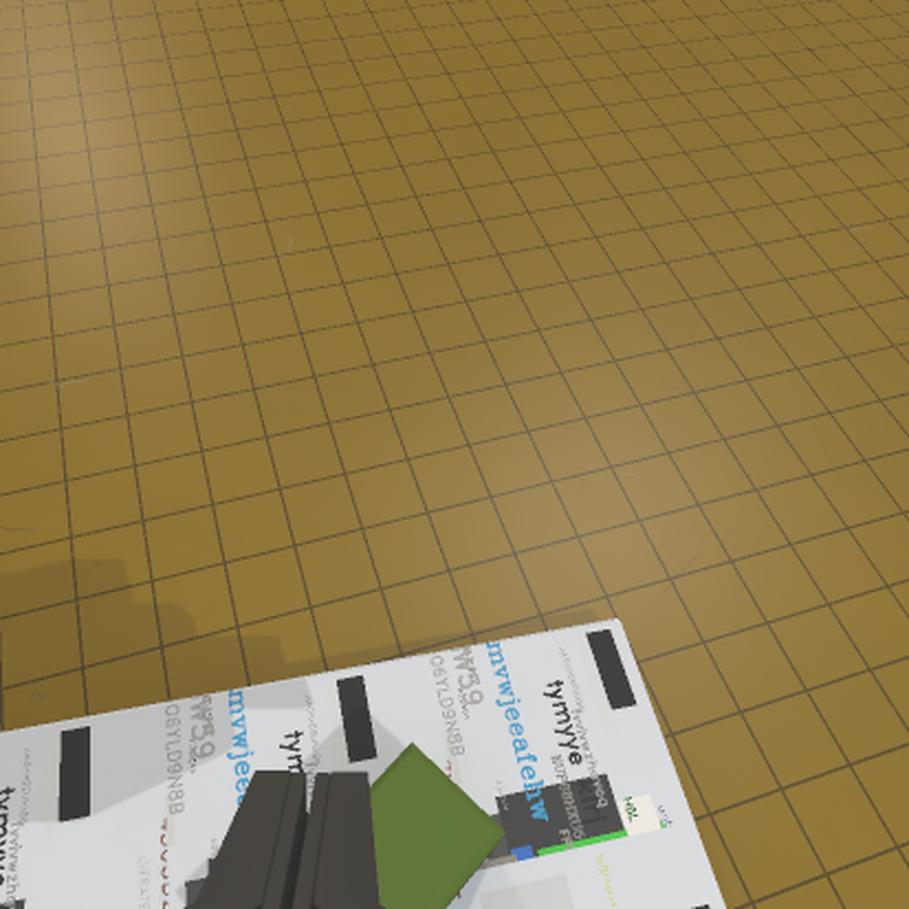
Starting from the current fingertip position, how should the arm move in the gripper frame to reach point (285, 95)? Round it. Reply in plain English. About 4 centimetres to the left, 15 centimetres up and 29 centimetres forward.
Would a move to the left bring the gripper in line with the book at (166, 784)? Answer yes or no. yes
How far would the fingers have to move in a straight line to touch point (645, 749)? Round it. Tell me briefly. Something like 12 centimetres.
